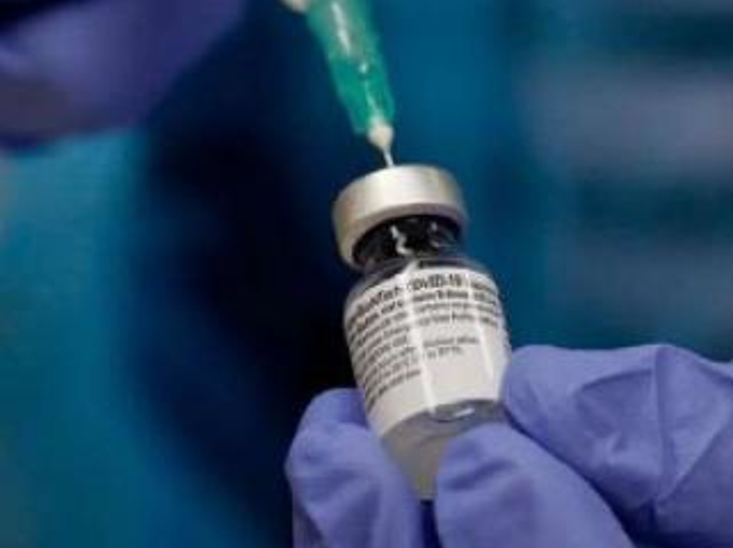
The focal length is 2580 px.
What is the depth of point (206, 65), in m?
0.326
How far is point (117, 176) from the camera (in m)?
0.315
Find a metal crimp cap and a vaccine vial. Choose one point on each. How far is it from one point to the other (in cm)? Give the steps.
Metal crimp cap: at (396, 202), depth ≈ 27.2 cm
Vaccine vial: at (419, 316), depth ≈ 26.1 cm
Gap in the image plane ≈ 1.2 cm
Depth gap = 27.2 − 26.1 = 1.1 cm
Distance = √(gap in the image plane² + depth gap²) = √(1.2² + 1.1²) = 1.6 cm
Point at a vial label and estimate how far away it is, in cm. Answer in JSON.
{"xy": [428, 343], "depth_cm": 25.9}
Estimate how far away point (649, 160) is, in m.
0.336
